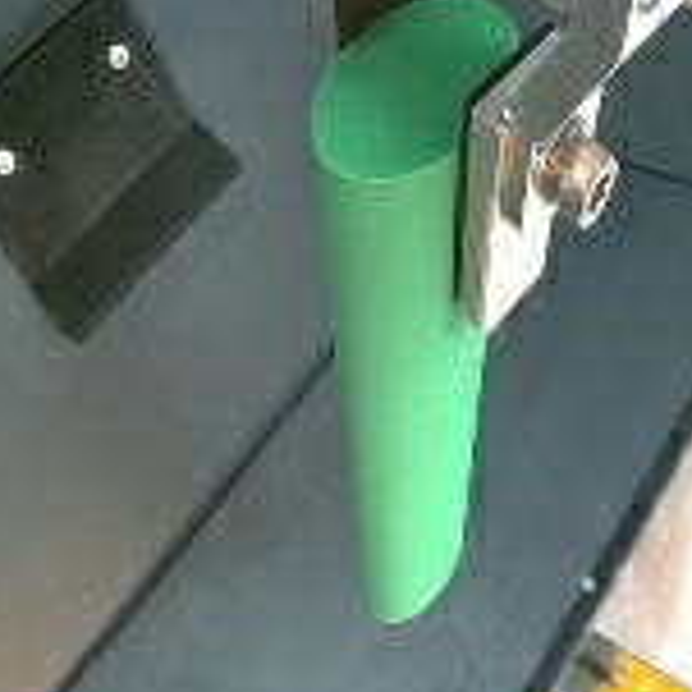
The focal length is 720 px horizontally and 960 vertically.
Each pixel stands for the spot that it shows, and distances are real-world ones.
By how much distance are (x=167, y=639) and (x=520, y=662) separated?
213 mm

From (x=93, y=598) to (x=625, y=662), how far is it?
0.337 meters

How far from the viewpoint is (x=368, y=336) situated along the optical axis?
0.143 metres

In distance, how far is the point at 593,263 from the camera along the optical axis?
1.702ft

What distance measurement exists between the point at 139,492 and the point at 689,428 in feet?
1.206

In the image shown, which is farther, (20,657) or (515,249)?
(20,657)

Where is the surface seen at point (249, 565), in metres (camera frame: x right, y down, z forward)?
(-0.059, 0.103, 0.449)

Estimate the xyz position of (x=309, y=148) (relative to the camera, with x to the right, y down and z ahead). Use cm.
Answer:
(-2.4, -10.0, 48.7)

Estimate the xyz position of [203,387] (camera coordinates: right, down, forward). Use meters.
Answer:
(-0.089, 0.020, 0.463)

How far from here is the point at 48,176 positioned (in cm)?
40.3

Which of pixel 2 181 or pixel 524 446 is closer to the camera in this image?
pixel 2 181

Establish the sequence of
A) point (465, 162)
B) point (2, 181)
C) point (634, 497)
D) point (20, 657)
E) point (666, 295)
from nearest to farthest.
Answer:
point (465, 162) → point (2, 181) → point (20, 657) → point (634, 497) → point (666, 295)

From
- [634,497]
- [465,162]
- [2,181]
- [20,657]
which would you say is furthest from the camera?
[634,497]

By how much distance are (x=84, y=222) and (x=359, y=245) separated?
326 millimetres

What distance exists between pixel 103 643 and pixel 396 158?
1.298ft

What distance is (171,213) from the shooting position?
0.413 m

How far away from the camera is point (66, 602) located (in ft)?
1.412

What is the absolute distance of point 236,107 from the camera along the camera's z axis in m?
0.460

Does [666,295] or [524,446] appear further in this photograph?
[666,295]

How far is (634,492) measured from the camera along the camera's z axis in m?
0.459

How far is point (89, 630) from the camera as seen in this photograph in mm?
438

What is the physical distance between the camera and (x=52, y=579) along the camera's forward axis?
0.426m

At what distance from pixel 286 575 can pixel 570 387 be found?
214 mm
